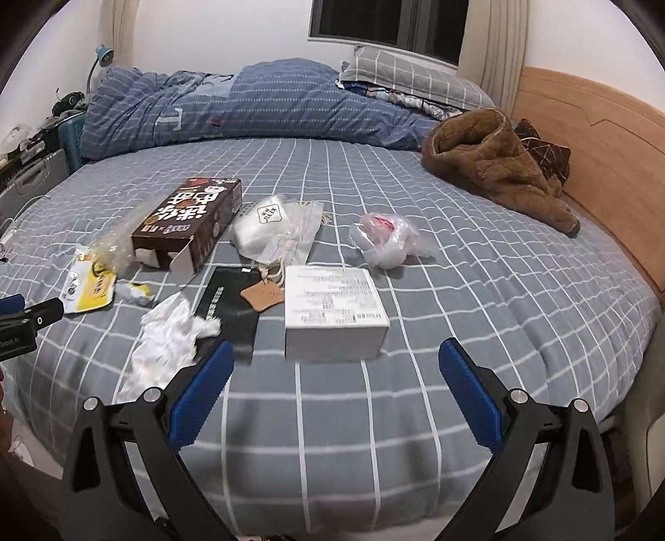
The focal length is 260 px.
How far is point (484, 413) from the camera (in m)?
0.063
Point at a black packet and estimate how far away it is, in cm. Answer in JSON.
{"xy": [220, 301], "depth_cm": 21.4}
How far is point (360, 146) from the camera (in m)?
0.779
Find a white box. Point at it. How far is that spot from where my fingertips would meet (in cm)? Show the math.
Where the fingertips would meet: at (340, 342), depth ≈ 12.9 cm
White box: at (336, 318), depth ≈ 16.6 cm
Ahead = object depth − fingertip depth = 16.6 − 12.9 = 3.7 cm
Right of the fingertips ≈ -0.3 cm
Down from the fingertips ≈ -0.6 cm
Total distance = √(ahead² + right² + down²) = √(3.7² + (-0.3)² + (-0.6)²) = 3.8 cm
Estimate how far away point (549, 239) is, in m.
0.390
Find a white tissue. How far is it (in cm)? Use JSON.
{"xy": [169, 333], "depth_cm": 14.8}
